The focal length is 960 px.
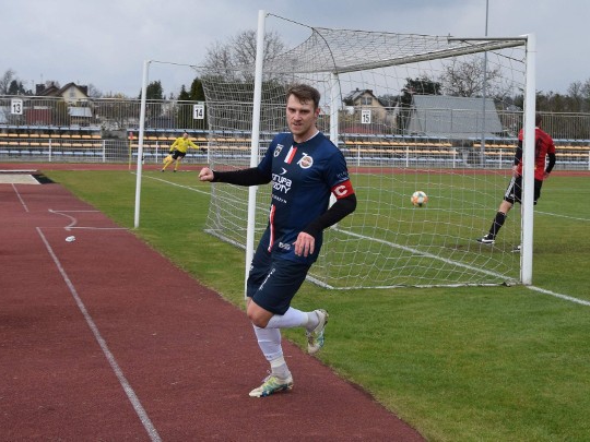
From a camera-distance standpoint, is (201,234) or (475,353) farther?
(201,234)

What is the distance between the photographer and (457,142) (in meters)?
20.1

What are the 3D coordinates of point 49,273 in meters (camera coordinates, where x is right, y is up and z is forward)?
(-3.17, -0.68, 12.40)

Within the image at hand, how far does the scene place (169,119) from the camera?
51.7m

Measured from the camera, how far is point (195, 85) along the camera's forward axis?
211 feet

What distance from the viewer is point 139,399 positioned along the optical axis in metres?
6.55

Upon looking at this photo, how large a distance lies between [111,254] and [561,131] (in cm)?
4258

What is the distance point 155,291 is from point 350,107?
4077 millimetres

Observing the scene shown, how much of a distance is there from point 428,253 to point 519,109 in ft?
10.3

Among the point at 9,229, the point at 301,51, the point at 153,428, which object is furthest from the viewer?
the point at 9,229

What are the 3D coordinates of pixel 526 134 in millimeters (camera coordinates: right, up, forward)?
(2876, 1074, 11944)

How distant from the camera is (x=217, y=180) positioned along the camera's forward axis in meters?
6.76

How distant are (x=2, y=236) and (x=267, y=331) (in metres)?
11.0

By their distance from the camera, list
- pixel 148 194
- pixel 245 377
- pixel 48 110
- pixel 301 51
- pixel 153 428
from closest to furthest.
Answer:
pixel 153 428, pixel 245 377, pixel 301 51, pixel 148 194, pixel 48 110

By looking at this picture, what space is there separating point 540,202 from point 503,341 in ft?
63.2

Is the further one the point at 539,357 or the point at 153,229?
the point at 153,229

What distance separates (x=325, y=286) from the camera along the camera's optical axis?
1157cm

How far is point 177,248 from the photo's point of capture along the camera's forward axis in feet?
50.5

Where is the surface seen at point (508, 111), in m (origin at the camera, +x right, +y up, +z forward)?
(2.89, 1.48, 12.96)

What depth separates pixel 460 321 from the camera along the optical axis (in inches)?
374

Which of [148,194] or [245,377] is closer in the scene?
[245,377]

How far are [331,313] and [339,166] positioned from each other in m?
3.80

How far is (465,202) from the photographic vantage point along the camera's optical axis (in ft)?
81.0
